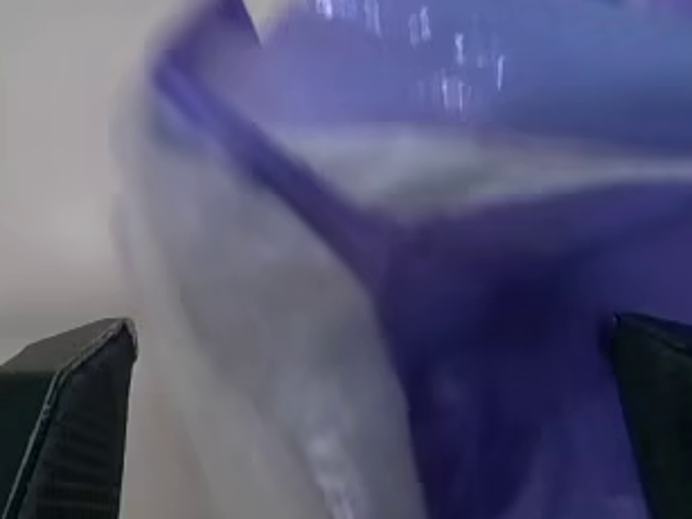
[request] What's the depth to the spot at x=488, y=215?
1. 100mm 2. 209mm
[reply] 1. 100mm
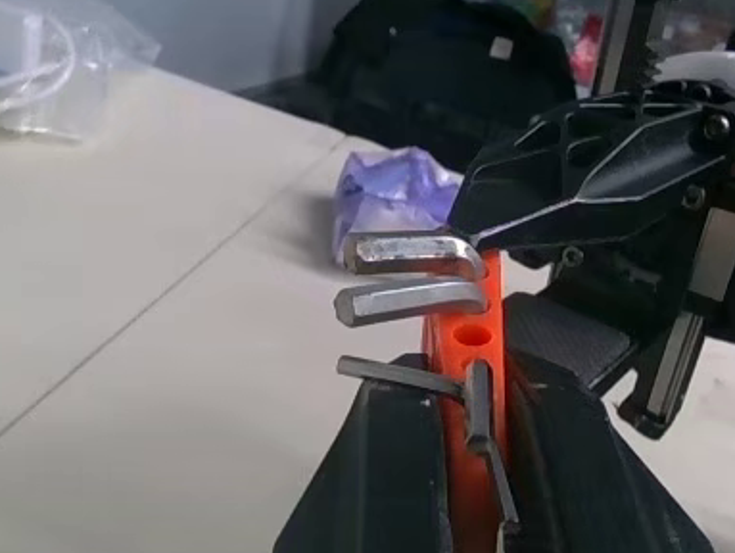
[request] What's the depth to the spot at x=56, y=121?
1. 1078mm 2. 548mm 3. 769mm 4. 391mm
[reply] 2. 548mm
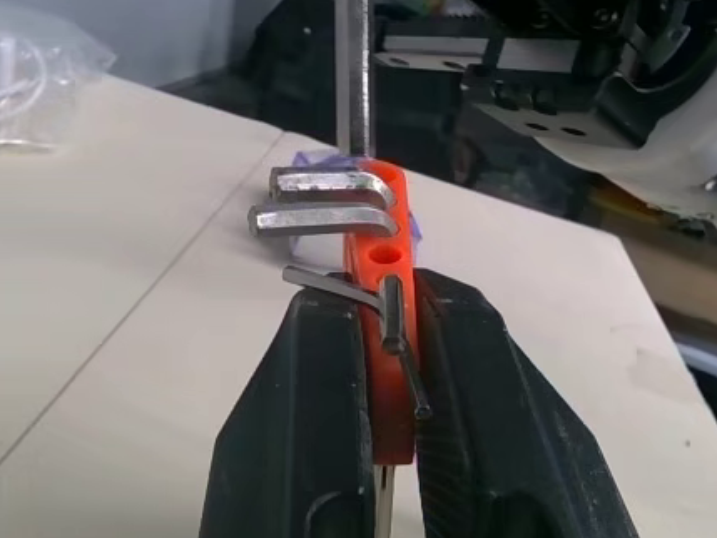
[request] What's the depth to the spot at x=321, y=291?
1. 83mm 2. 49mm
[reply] 1. 83mm
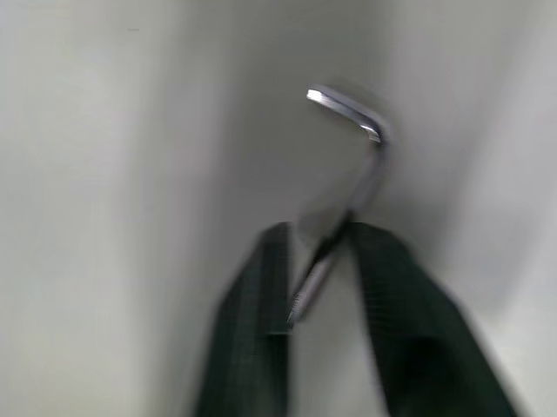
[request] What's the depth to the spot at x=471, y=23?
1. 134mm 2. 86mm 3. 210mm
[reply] 2. 86mm
